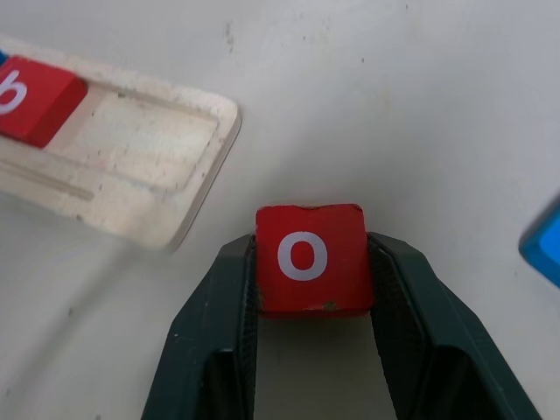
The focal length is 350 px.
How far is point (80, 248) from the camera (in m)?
0.109
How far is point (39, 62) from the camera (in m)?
0.129
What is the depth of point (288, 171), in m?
0.115
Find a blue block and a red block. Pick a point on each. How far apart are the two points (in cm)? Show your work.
Blue block: pixel (539, 247), depth ≈ 9.6 cm
Red block: pixel (313, 273), depth ≈ 8.7 cm
Difference in the image plane ≈ 6.5 cm
Depth difference = 9.6 - 8.7 = 0.9 cm
Straight-line distance = √(difference in the image plane² + depth difference²) = √(6.5² + 0.9²) = 6.6 cm
